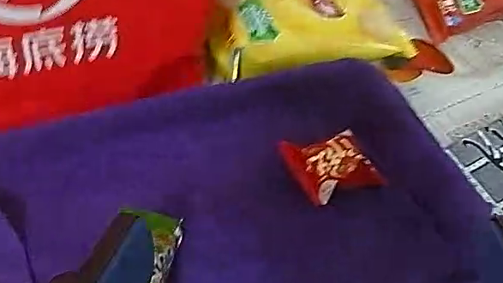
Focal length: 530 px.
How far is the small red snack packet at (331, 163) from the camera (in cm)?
37.2
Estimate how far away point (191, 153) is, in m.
0.362
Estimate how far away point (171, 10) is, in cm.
31.7
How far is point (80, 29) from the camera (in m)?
0.290
